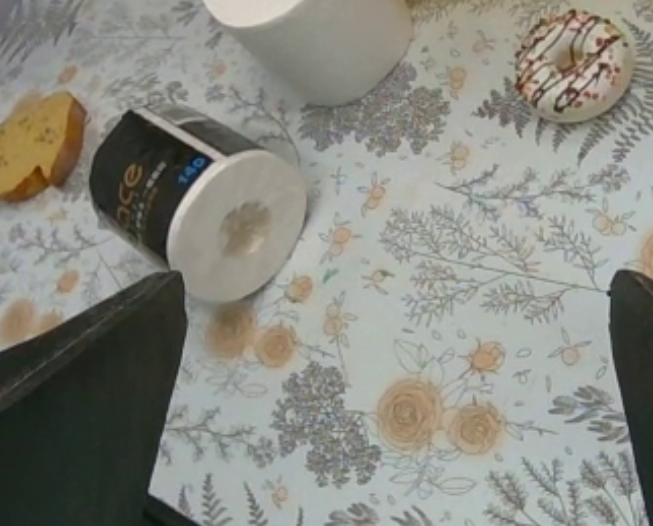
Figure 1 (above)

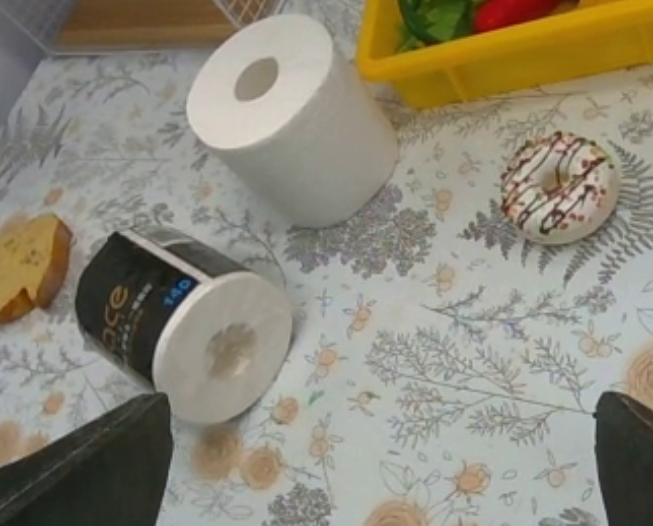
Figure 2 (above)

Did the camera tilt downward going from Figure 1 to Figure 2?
no
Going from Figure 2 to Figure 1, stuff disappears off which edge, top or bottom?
top
